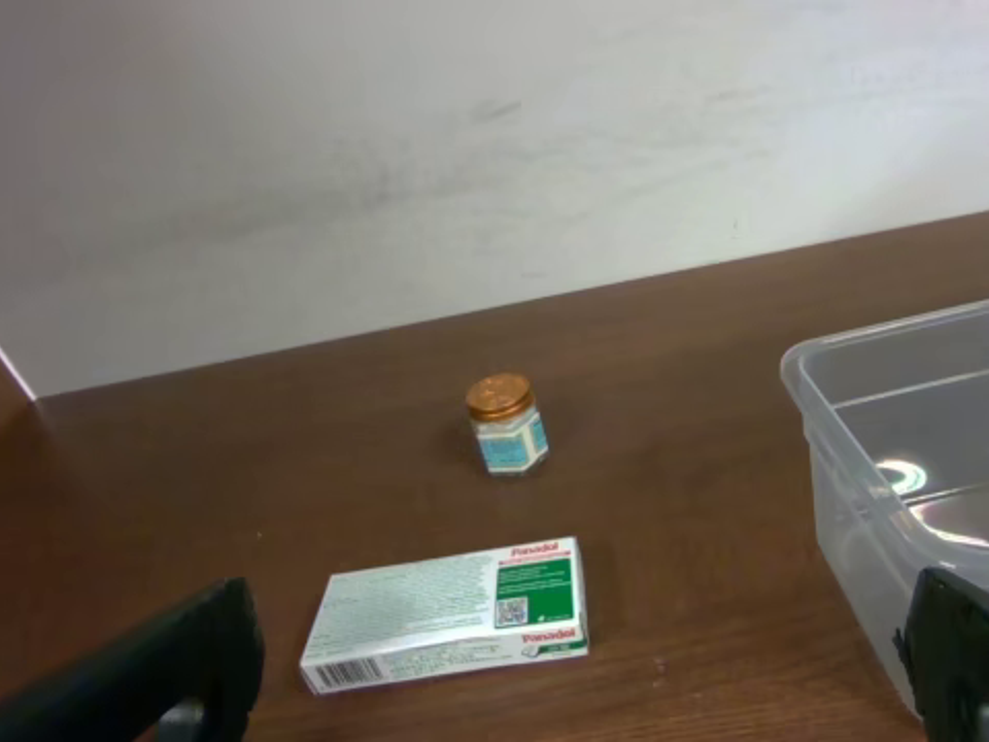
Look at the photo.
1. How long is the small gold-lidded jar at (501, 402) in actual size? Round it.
It's about 6 centimeters long.
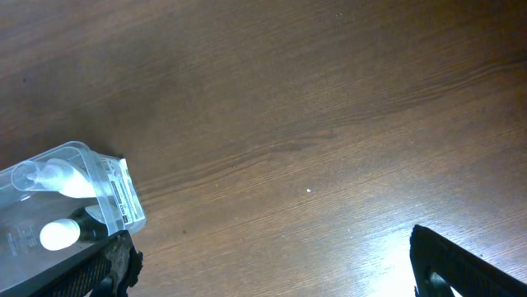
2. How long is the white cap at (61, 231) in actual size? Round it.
It's about 4 centimeters long.
